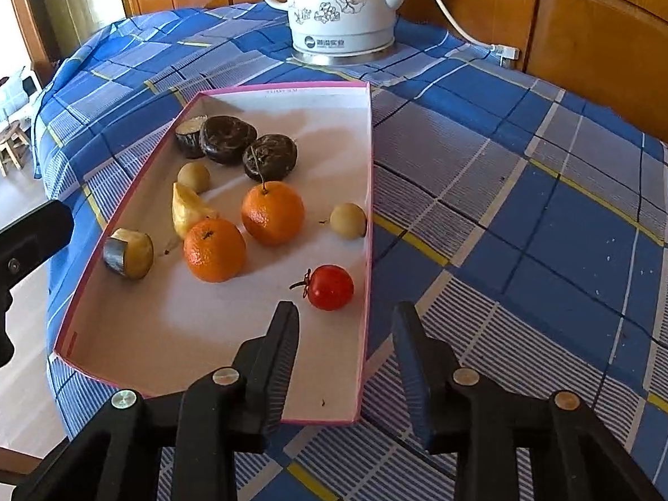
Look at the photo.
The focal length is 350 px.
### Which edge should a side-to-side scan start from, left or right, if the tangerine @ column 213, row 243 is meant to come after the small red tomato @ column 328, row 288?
Right

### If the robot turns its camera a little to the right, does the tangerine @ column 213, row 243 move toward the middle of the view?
No

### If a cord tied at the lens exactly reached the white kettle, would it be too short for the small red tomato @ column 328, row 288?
No

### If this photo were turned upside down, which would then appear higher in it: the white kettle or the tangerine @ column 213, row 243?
The tangerine

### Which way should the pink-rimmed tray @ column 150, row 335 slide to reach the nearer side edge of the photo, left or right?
Left

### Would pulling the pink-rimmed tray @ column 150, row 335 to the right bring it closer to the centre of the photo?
Yes

